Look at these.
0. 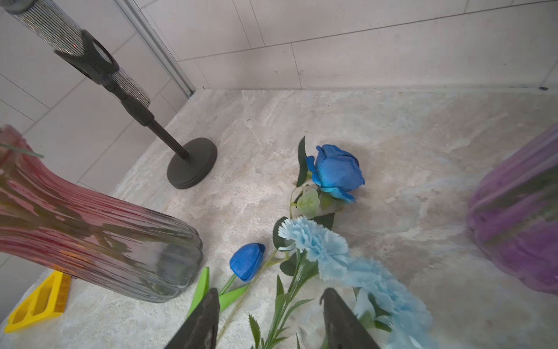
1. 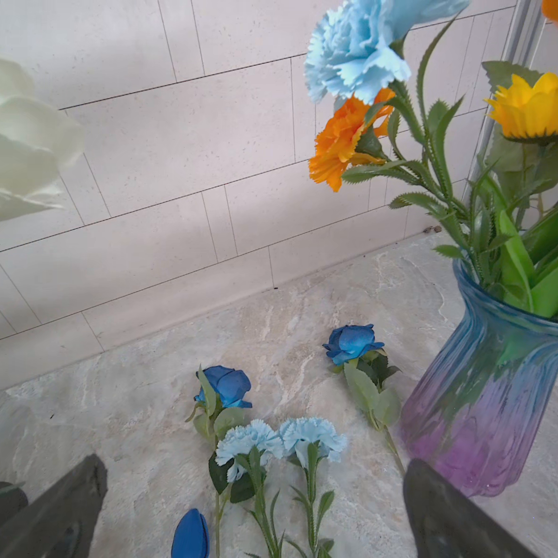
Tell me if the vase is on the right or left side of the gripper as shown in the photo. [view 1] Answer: right
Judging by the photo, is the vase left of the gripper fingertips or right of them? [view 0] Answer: left
